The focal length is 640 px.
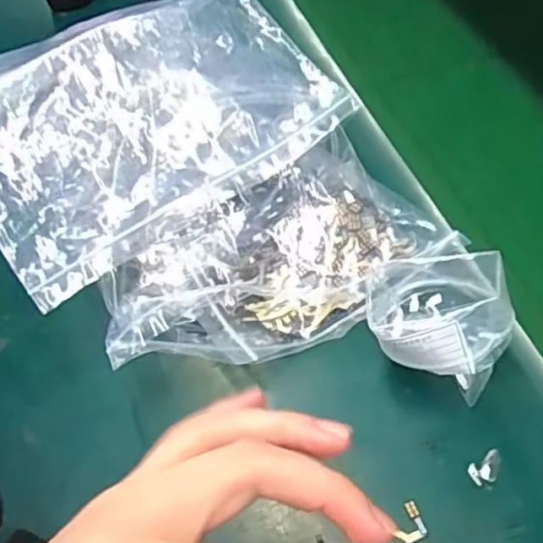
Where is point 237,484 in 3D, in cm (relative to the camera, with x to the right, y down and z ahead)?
(-1.0, 6.3, 18.3)

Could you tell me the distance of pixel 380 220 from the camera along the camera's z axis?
405 mm

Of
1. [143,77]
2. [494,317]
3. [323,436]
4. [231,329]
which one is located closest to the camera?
[323,436]

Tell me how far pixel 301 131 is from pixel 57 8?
406 millimetres

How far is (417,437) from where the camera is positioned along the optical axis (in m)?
0.33

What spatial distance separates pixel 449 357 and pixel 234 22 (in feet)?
0.89

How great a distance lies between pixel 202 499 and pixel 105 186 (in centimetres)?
24.5

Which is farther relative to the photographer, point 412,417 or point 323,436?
point 412,417

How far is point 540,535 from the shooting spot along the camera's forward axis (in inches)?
11.48

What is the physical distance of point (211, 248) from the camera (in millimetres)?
396

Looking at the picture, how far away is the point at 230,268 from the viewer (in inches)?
15.55

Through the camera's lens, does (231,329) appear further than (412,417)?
Yes

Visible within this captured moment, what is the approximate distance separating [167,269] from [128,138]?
3.38 inches

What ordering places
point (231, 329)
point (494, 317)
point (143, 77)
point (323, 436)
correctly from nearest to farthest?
point (323, 436) < point (494, 317) < point (231, 329) < point (143, 77)

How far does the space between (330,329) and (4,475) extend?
203 mm

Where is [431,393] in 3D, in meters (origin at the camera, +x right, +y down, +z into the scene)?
(0.088, 0.069, 0.346)

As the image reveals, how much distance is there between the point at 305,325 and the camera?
0.38 metres

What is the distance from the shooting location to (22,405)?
0.38 m

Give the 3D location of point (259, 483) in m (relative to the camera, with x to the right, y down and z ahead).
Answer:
(-0.003, 0.063, 0.184)

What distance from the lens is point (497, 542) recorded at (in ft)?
0.96

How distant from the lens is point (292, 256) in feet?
1.30

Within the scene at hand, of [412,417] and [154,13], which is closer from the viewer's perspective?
[412,417]
